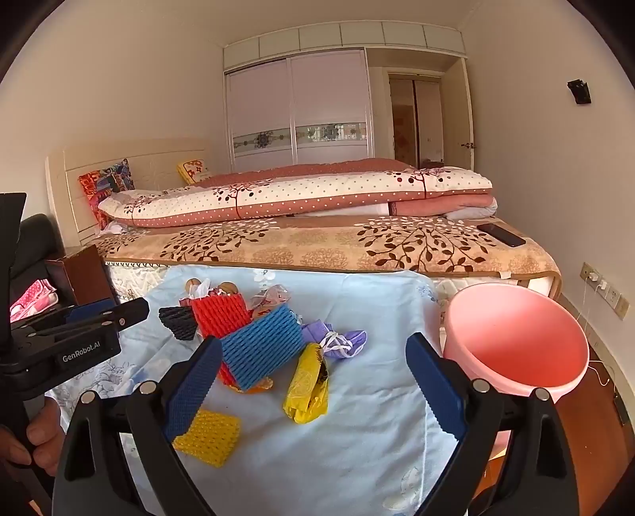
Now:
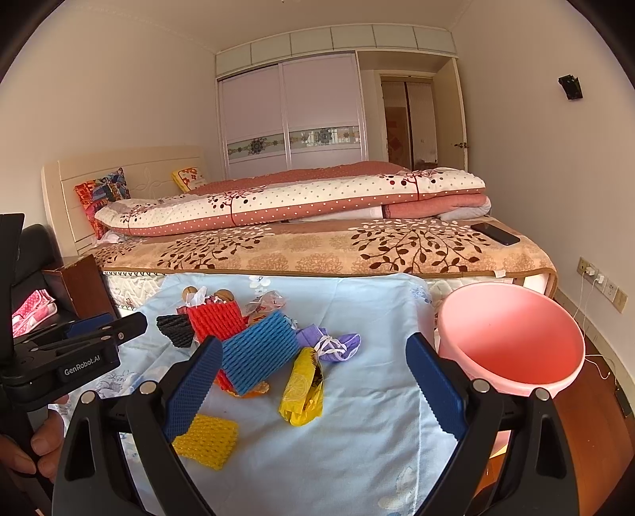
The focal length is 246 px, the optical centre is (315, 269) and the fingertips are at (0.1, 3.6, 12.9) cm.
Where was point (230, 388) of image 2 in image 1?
[233, 383]
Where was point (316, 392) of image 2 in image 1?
[322, 389]
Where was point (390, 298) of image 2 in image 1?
[397, 295]
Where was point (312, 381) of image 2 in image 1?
[318, 378]
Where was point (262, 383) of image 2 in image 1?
[266, 378]
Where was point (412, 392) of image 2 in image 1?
[418, 391]
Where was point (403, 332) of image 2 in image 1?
[409, 330]
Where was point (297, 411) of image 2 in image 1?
[302, 409]
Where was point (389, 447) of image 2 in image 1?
[395, 447]
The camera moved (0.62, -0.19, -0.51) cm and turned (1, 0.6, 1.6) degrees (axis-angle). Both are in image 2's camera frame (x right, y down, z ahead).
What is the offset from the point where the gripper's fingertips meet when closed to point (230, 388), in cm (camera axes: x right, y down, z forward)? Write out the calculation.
Match in image 1: (233, 383)
Lens distortion: too large to triangulate
Depth by eye ≈ 22.3 cm
Right of the camera ≈ -8.9 cm
Down from the camera ≈ 12.4 cm
From the fingertips = (right, down, depth) - fingertips = (-8.9, 12.4, 22.3) - (0.1, 3.6, 12.9) = (-9.0, 8.8, 9.4) cm
Between the fingers? no
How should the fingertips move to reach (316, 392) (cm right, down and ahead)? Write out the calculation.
Match in image 1: (322, 389)
Lens distortion: small
Corrected for the turn = (322, 389) rotated by (-1, -0.6, -1.6) degrees = (323, 394)
Disparity in x = 323 - 316 = 7 px, too small to triangulate
Depth by eye ≈ 20.7 cm
Right of the camera ≈ 0.1 cm
Down from the camera ≈ 11.4 cm
From the fingertips = (right, down, depth) - fingertips = (0.1, 11.4, 20.7) - (0.1, 3.6, 12.9) = (0.0, 7.8, 7.8) cm
Between the fingers? no
